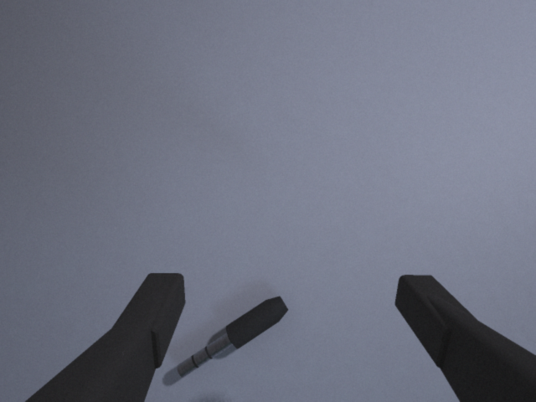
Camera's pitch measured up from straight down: 19 deg
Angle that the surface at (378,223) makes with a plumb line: 90 deg
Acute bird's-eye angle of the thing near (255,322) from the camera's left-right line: 32 deg
